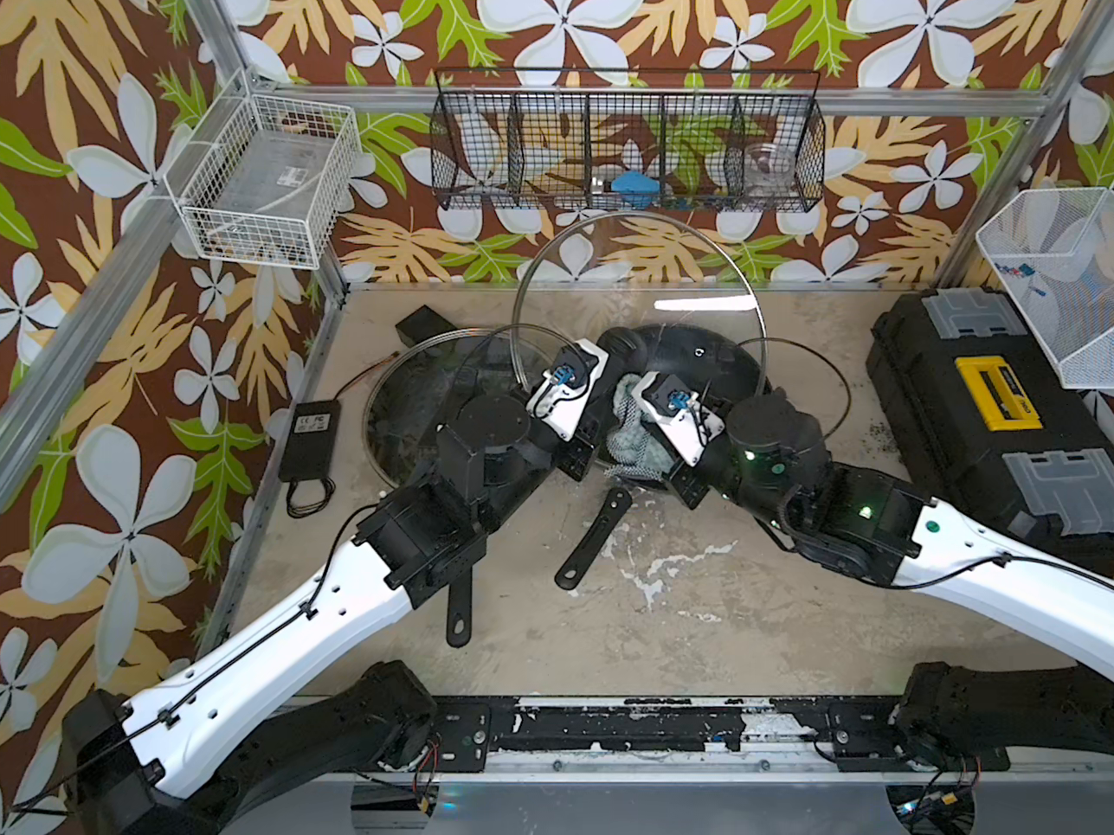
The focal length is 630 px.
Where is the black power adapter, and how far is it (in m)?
(309, 454), 0.998 m
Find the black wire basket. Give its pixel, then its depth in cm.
(592, 140), 99.0 cm
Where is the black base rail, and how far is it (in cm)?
(677, 732), 76.7 cm
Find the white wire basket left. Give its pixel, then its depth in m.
(268, 180), 0.874 m
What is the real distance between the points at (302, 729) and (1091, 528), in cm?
86.8
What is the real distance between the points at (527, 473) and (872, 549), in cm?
29.1
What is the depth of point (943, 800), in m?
0.730
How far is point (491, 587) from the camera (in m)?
0.879
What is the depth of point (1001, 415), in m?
0.839
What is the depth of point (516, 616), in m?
0.849
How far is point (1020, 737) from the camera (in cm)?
56.5
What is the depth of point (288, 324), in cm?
111.0
